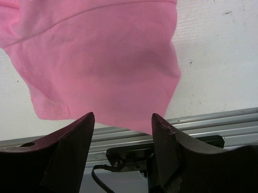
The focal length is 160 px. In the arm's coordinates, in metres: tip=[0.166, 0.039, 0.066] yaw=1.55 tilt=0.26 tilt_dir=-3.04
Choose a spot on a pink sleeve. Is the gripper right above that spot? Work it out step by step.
Pink sleeve: pixel (101, 60)
Where the gripper would land: (125, 84)
Offset right in the picture ≈ -0.027 m
Offset up in the picture ≈ 0.031 m
Picture right, in the arm's axes = (cos(yaw), sin(yaw)) = (cos(1.55), sin(1.55)) = (0.021, 1.000)
Picture up, in the arm's axes = (-sin(yaw), cos(yaw)) = (-1.000, 0.021)
Move = offset right * picture right + offset up * picture up = -0.027 * (0.021, 1.000) + 0.031 * (-1.000, 0.021) = (-0.032, -0.026) m
New position = tip + move = (0.166, 0.039) + (-0.032, -0.026) = (0.134, 0.013) m
Distance to move = sqrt((-0.032)^2 + (-0.026)^2) = 0.041 m
Lined up (within 0.02 m)? 0.041 >= 0.02, so no
